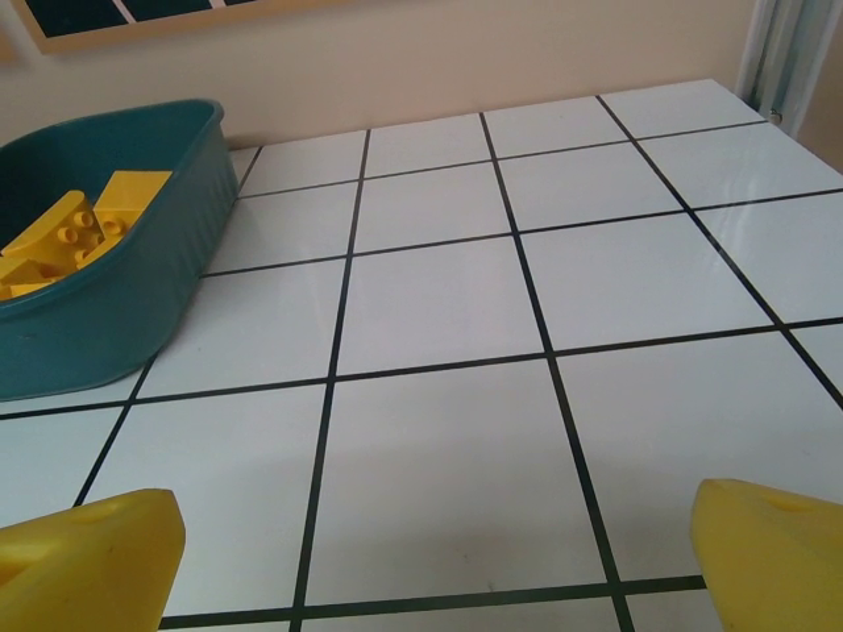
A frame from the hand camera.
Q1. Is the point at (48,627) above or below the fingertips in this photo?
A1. below

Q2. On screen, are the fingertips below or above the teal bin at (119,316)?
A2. below

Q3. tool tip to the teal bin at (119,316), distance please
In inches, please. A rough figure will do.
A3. 8 in

